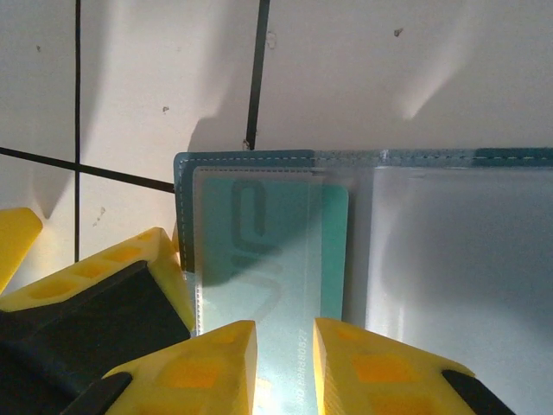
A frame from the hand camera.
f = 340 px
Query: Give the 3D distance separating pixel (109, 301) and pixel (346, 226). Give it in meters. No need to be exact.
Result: 0.07 meters
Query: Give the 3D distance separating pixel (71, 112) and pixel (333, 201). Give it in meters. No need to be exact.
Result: 0.14 meters
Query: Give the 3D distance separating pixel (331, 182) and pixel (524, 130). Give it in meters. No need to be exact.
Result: 0.05 meters
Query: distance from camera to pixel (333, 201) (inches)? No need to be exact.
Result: 4 inches
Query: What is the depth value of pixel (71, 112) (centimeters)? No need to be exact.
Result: 17 centimeters
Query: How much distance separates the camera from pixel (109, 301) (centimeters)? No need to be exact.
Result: 9 centimeters
